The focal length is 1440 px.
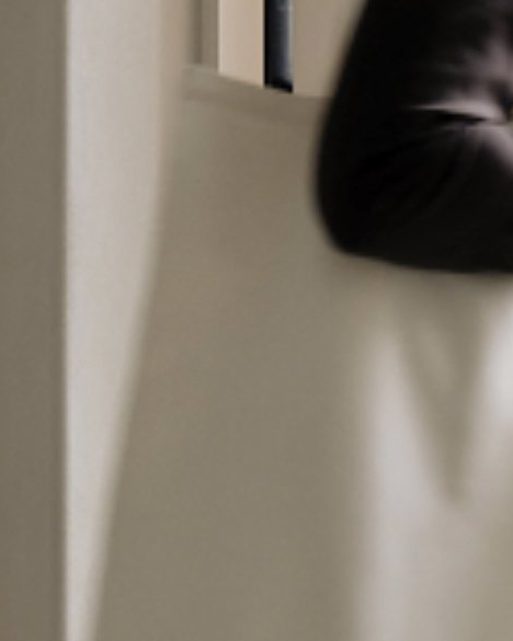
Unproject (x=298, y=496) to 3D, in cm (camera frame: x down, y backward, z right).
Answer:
(10, -82, 2)

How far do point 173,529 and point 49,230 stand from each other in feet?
2.83

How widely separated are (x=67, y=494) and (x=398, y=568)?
88 cm

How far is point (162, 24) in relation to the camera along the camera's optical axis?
5.58 feet

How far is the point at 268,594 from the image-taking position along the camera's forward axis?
82 cm

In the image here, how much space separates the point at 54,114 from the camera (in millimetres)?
1655

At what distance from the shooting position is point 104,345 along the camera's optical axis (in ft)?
5.43

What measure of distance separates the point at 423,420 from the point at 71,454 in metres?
0.88

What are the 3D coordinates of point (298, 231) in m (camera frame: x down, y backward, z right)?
(-0.05, -0.85, 0.02)

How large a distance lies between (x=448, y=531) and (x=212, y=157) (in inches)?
10.5

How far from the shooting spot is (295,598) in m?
0.81

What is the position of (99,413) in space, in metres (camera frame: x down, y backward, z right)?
(0.11, -1.65, -0.18)

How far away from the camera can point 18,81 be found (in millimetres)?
1763

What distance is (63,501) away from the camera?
5.32ft

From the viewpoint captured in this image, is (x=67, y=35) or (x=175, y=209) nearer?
(x=175, y=209)

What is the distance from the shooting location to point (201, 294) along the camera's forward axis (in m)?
0.87

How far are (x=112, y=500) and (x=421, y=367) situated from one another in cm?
22

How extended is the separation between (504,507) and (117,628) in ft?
0.81

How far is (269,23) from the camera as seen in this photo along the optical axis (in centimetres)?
176
